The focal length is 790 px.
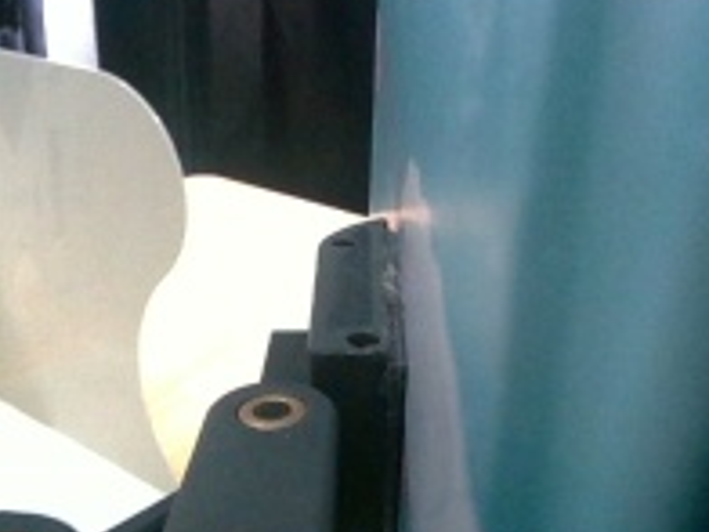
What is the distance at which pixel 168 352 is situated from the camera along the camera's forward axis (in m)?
0.43

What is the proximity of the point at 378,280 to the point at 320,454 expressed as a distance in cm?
3.9

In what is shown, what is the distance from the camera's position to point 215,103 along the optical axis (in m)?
1.60

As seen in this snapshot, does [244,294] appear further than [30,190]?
Yes

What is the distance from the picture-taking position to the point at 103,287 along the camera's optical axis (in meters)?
0.31

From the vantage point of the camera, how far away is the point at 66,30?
2.44 metres

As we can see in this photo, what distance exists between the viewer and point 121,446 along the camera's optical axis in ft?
1.10

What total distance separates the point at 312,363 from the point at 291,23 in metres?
1.56

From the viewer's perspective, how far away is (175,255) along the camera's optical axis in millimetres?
280

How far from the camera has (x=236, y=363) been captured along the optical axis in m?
0.42

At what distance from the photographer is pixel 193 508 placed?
0.217ft

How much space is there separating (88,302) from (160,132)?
8.8 cm

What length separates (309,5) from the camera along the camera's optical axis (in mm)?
1528

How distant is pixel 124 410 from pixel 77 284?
5.6cm

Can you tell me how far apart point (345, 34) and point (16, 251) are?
4.140ft

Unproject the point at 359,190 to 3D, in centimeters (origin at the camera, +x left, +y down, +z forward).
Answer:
(-1.1, -15.4, 160.0)

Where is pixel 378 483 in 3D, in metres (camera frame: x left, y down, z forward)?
(-0.003, 0.026, 0.093)

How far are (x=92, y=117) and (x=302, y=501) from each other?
239 mm

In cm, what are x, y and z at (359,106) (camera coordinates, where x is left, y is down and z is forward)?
(-1.1, -31.2, 153.9)
